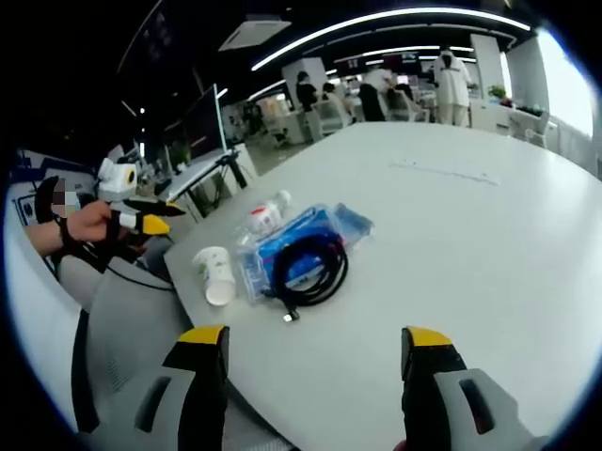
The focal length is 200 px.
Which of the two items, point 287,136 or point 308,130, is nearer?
point 308,130

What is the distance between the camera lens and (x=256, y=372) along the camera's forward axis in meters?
0.188

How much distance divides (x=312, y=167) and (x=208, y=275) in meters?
0.477

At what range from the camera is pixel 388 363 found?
0.526 feet

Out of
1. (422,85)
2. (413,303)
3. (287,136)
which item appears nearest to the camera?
(413,303)

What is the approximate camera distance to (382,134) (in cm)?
73.6

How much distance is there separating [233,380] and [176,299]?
0.256 meters

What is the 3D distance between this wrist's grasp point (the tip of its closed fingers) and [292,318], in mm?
118

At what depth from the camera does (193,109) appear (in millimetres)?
552

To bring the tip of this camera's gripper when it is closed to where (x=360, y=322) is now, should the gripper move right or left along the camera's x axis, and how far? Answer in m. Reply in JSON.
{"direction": "right", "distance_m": 0.047}

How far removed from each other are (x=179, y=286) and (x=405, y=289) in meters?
0.430

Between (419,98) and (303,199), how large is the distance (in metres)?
3.175

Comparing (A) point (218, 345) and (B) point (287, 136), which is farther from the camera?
(B) point (287, 136)

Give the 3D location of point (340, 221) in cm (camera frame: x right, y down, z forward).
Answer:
(5.1, -2.1, 33.7)

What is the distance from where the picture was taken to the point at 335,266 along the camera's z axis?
0.850 feet

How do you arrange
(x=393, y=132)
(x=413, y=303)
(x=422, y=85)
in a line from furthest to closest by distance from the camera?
(x=422, y=85) > (x=393, y=132) > (x=413, y=303)

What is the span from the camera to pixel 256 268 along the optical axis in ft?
0.995

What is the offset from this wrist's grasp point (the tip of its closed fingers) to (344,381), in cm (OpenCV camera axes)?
(2.4, 9.4, 3.2)

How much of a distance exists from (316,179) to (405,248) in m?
0.344

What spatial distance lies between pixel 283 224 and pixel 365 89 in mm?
2708

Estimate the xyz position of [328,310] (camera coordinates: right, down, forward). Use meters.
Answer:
(0.023, 0.095, 0.233)

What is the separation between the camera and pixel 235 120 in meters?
4.148

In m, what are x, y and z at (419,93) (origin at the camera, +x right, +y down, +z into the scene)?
(1.732, -2.216, 2.199)

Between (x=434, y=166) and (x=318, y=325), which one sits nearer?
(x=318, y=325)

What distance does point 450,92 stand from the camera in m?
1.477

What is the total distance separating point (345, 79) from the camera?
9.002 feet

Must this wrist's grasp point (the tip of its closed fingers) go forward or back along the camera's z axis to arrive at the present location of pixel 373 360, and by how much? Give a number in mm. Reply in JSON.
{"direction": "forward", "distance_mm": 40}
